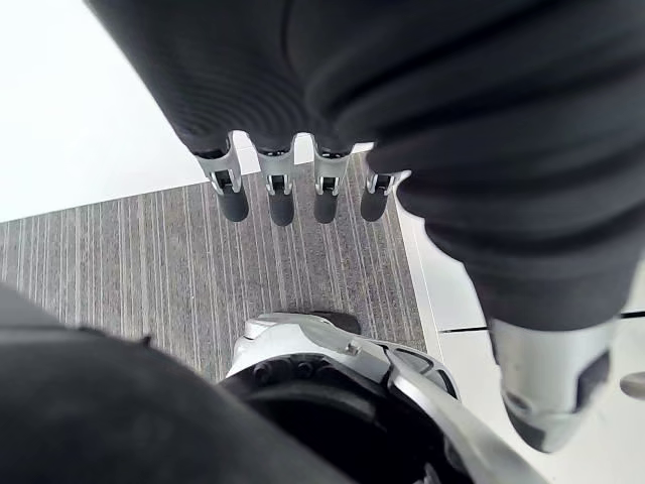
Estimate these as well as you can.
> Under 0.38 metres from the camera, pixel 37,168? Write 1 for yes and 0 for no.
0
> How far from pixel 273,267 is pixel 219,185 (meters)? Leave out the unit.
0.512
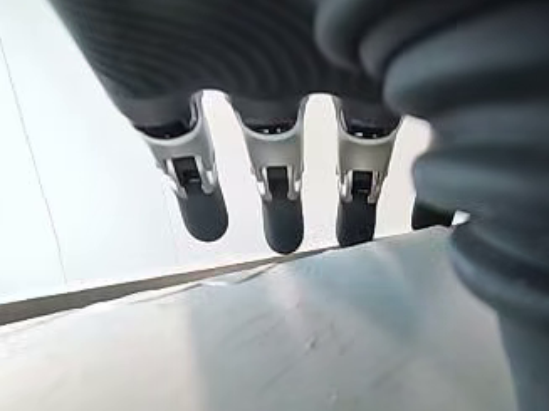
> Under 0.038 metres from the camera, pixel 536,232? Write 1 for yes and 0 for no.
0
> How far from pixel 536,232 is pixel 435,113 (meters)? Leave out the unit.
0.019
